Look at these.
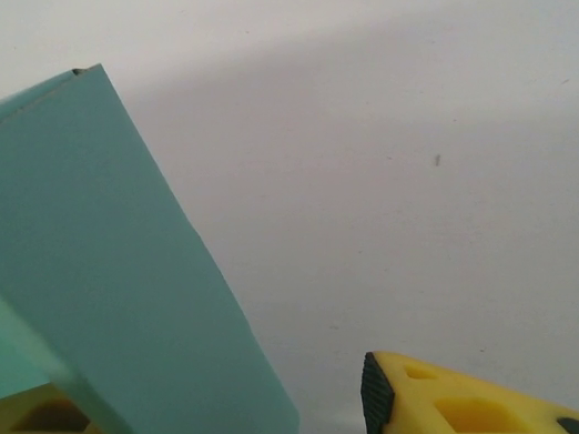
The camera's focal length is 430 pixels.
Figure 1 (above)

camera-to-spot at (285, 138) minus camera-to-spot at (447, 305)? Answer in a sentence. Relative to the spot at (447, 305), the spot at (285, 138) is further back by 1.6 inches.
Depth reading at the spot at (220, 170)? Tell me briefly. The spot at (220, 170) is at a depth of 7.4 inches.
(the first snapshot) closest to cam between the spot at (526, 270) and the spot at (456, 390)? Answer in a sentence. Measured from the camera, the closer of the spot at (526, 270) and the spot at (456, 390) is the spot at (456, 390).
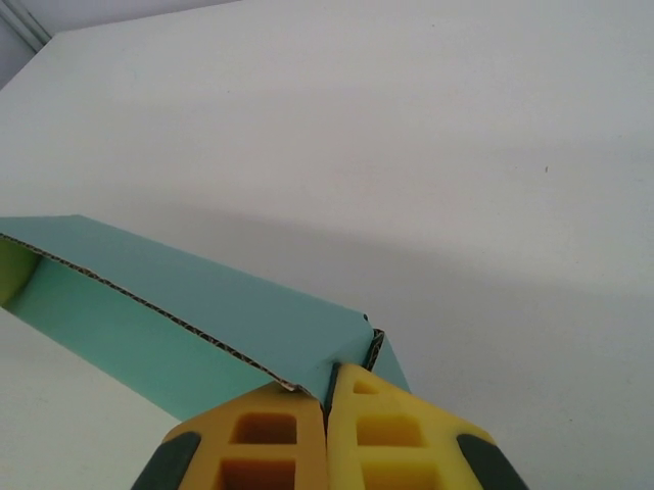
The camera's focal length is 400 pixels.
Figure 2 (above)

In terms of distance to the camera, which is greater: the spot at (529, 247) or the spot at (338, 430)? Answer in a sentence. From the camera's viewpoint, the farther of the spot at (529, 247) and the spot at (338, 430) is the spot at (529, 247).
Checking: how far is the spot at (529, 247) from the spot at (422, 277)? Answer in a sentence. Measured point to point, the spot at (529, 247) and the spot at (422, 277) are 2.3 inches apart.
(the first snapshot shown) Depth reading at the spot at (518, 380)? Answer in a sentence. Relative to the camera, the spot at (518, 380) sits at a depth of 5.0 inches.
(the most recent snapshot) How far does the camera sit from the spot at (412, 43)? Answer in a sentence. The camera is separated from the spot at (412, 43) by 13.3 inches.
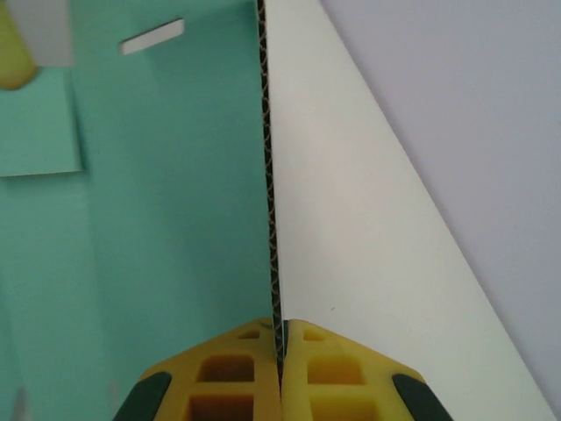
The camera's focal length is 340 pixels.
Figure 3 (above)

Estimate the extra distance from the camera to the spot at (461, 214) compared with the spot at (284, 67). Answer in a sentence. Along the optical axis, the spot at (461, 214) is offset behind the spot at (284, 67) by 3.5 inches.
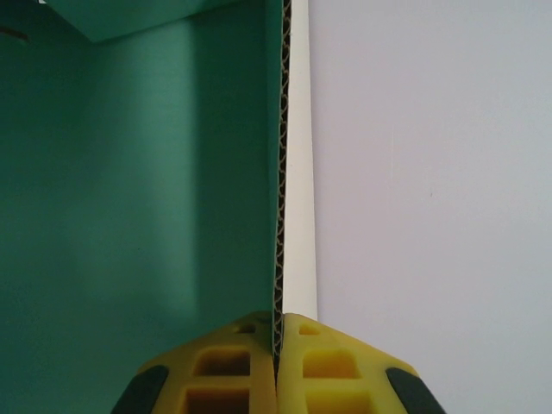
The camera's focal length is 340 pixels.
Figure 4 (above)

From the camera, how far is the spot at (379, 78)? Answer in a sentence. In camera coordinates, the spot at (379, 78) has a depth of 18.6 inches.
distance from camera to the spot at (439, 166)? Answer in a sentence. From the look of it, the spot at (439, 166) is 18.2 inches from the camera.
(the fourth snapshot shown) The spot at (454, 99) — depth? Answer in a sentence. The z-distance from the camera to the spot at (454, 99) is 17.4 inches.
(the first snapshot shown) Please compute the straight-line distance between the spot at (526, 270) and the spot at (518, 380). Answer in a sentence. The segment joining the spot at (526, 270) and the spot at (518, 380) has a length of 1.3 inches.
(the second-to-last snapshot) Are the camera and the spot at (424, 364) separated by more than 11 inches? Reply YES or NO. YES
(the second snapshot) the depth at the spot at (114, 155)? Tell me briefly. The spot at (114, 155) is at a depth of 14.8 inches.
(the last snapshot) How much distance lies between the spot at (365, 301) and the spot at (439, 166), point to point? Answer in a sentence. As the crow flies, the spot at (365, 301) to the spot at (439, 166) is 9.5 inches.
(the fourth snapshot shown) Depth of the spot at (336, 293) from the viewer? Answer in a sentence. The image puts the spot at (336, 293) at a depth of 22.4 inches.
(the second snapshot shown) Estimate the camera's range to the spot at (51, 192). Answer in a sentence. The estimated depth of the spot at (51, 192) from the camera is 14.7 inches.
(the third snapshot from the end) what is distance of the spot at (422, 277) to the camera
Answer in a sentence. From where the picture was taken, the spot at (422, 277) is about 8.6 inches away.
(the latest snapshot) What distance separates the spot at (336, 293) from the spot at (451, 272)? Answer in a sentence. From the spot at (336, 293) to the spot at (451, 272) it is 7.1 inches.
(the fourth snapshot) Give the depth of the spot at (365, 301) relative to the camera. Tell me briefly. The spot at (365, 301) is at a depth of 21.7 inches.
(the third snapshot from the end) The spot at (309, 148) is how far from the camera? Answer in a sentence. The camera sees the spot at (309, 148) at a depth of 11.9 inches.
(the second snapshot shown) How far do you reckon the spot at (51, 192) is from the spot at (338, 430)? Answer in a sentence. Taking depth into account, the spot at (51, 192) and the spot at (338, 430) are 16.2 inches apart.
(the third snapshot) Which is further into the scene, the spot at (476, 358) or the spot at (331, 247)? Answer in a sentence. Comparing how far the spot at (476, 358) and the spot at (331, 247) are from the camera, the farther is the spot at (476, 358).
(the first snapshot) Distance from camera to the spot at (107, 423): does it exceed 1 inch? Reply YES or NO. YES
